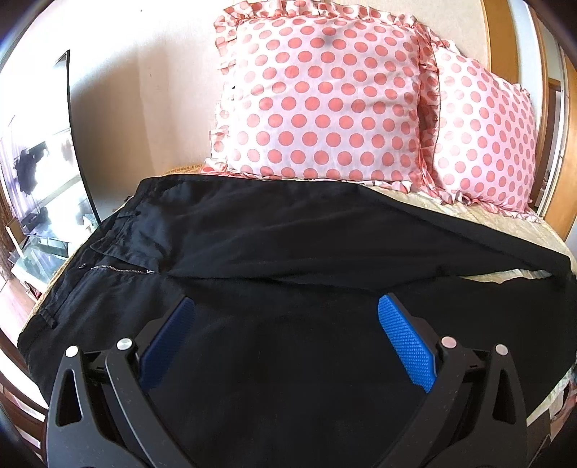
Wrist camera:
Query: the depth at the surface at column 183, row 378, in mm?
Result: 130 mm
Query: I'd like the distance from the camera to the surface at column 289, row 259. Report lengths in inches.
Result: 8.7 in
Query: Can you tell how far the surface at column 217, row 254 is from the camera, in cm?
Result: 23.0 cm
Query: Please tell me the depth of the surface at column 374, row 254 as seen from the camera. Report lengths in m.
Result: 0.229 m
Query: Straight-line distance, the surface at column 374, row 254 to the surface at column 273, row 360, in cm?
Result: 15.2 cm
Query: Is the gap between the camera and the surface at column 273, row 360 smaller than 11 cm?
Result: no
